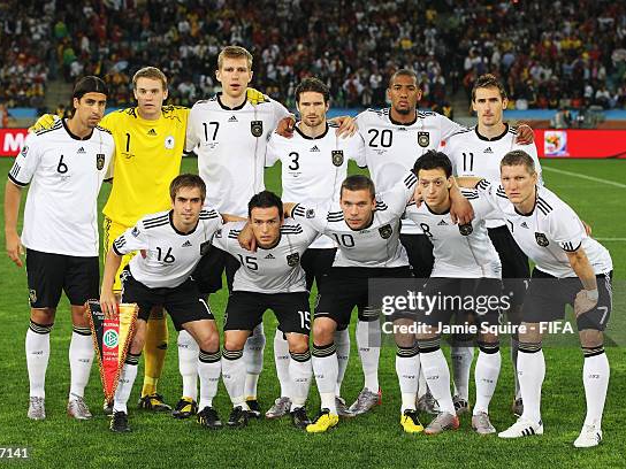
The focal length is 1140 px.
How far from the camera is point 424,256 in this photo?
307 inches

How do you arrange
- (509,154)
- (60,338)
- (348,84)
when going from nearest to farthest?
(509,154) < (60,338) < (348,84)

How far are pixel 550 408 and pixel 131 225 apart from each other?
312cm

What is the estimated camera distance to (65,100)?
36.0 meters

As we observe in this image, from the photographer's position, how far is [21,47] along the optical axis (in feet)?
122

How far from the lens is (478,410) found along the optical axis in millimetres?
7351

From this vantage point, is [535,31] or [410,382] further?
[535,31]

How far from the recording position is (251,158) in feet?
26.2

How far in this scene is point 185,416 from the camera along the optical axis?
7572 mm

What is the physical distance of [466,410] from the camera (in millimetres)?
7754

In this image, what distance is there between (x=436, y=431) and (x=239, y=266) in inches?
66.4

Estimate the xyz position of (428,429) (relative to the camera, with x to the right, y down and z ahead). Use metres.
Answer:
(0.73, 1.23, 7.20)

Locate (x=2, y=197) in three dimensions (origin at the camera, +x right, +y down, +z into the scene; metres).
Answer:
(-5.78, -0.70, 21.16)

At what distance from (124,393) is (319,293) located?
1.44 meters

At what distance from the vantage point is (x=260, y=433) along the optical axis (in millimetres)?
7158

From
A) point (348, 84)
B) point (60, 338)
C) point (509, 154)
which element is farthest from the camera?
point (348, 84)

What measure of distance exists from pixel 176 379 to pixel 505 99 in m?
3.25

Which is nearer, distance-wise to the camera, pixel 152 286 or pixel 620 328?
pixel 152 286

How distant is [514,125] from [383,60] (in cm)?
2991

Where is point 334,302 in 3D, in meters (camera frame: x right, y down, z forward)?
(0.14, 0.45, 7.48)

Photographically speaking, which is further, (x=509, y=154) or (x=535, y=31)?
(x=535, y=31)

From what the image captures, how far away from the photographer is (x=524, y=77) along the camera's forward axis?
118 feet

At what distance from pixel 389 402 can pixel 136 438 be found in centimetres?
193
